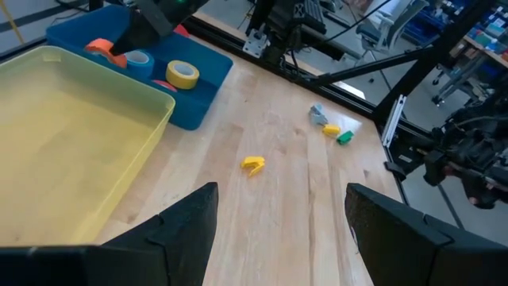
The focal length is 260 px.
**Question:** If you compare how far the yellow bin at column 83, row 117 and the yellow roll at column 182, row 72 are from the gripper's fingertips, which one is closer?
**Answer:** The yellow bin.

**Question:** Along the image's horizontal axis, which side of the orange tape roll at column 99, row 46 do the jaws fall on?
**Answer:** Right.

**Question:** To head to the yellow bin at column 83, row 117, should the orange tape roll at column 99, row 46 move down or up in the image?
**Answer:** Down.

